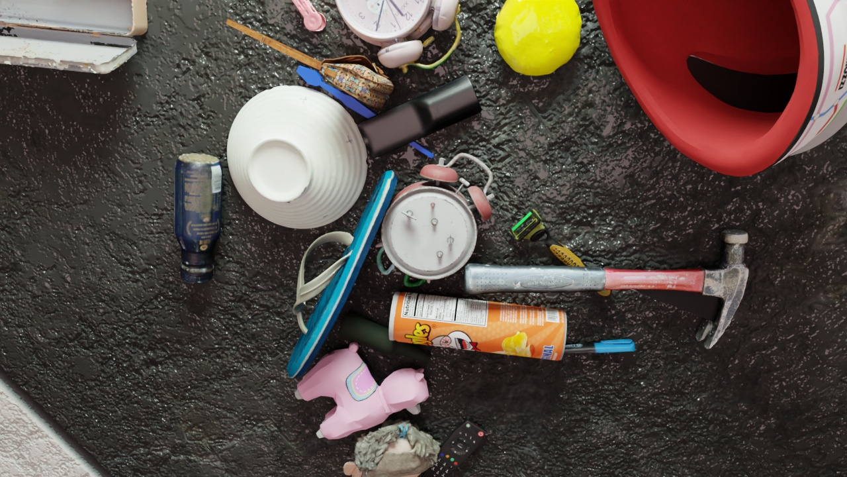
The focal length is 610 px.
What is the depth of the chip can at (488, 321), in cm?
75.4
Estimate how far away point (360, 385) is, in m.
0.765
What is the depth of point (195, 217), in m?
0.729
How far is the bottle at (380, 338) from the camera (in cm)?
79.3
